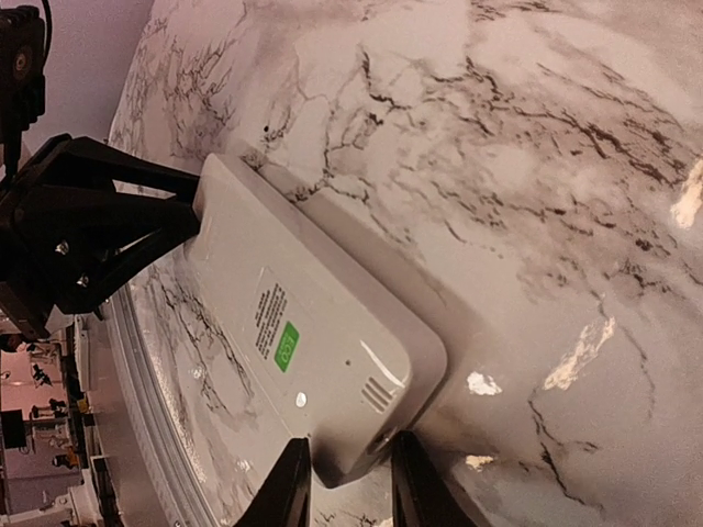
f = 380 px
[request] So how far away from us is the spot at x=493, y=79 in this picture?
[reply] Approximately 80 millimetres
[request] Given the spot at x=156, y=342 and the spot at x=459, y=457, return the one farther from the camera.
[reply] The spot at x=156, y=342
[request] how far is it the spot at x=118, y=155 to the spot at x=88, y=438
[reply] Approximately 784 millimetres
